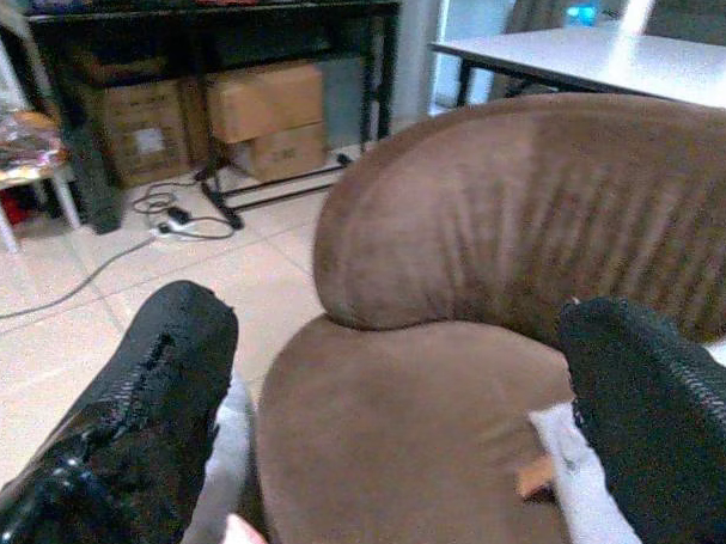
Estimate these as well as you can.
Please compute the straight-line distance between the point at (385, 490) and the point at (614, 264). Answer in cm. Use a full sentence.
The point at (385, 490) and the point at (614, 264) sit about 45.2 centimetres from each other.

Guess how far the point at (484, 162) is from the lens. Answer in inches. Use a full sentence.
The point at (484, 162) appears at a camera distance of 29.4 inches.

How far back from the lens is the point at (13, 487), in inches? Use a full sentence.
Looking through the camera, the point at (13, 487) is about 2.7 inches away.

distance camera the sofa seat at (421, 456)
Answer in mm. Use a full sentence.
The estimated depth of the sofa seat at (421, 456) from the camera is 584 millimetres.

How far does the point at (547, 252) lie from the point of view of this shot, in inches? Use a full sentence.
In camera coordinates, the point at (547, 252) has a depth of 29.6 inches.

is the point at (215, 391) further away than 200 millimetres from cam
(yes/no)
No

